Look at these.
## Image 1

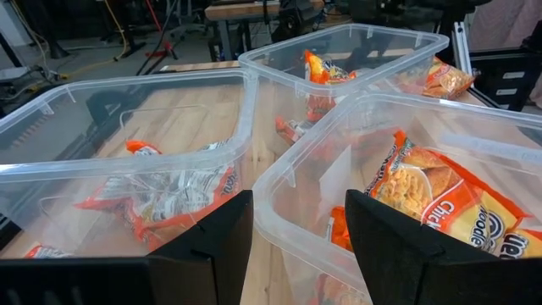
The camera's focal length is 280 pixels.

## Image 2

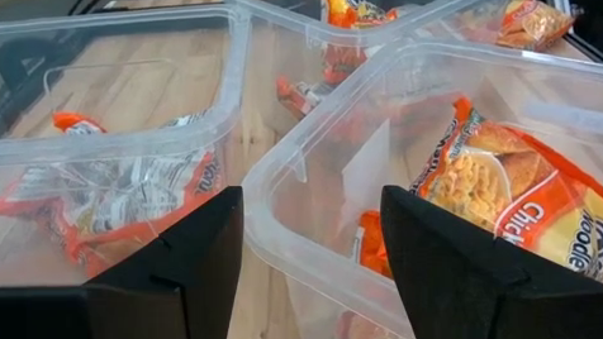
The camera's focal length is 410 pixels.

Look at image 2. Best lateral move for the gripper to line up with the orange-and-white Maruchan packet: right.
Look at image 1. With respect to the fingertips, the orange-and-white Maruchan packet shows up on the right side of the frame.
